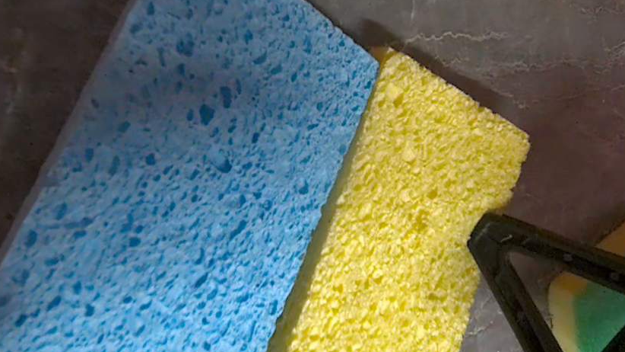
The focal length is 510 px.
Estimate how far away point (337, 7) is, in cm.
17.4
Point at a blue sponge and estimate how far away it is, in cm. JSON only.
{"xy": [126, 309], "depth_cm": 12.9}
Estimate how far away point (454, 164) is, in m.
0.187
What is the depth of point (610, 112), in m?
0.281
